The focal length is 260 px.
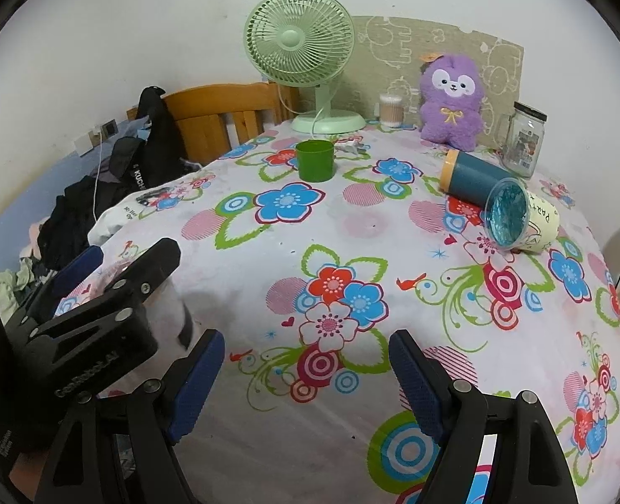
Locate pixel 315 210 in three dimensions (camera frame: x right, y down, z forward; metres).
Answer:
(0.006, -0.048, 0.292)

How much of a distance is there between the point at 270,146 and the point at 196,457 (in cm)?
48.8

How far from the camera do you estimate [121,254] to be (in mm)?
268

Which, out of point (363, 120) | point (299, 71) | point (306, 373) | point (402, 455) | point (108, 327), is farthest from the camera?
point (363, 120)

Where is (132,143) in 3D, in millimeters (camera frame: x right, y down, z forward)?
(-649, -411, 719)

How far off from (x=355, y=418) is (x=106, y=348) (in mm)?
138

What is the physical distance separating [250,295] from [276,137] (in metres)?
0.41

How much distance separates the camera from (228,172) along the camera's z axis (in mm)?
397

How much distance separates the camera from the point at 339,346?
170mm

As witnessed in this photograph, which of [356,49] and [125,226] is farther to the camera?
[356,49]

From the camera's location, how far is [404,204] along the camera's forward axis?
0.951ft

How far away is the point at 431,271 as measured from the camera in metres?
0.21

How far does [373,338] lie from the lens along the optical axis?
172 mm

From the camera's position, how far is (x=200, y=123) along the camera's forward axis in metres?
0.80

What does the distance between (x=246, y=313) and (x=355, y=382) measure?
3.90 inches

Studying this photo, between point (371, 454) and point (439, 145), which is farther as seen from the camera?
point (439, 145)

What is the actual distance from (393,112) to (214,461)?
0.65 metres

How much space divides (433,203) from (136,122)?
1.15 meters

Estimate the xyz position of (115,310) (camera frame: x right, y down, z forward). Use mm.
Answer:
(-83, 24, 85)

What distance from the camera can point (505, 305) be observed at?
0.17 m

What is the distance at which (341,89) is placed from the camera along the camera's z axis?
571 millimetres

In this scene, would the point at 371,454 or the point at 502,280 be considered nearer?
the point at 371,454

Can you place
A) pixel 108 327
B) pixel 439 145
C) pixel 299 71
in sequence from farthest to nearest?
pixel 439 145 → pixel 299 71 → pixel 108 327
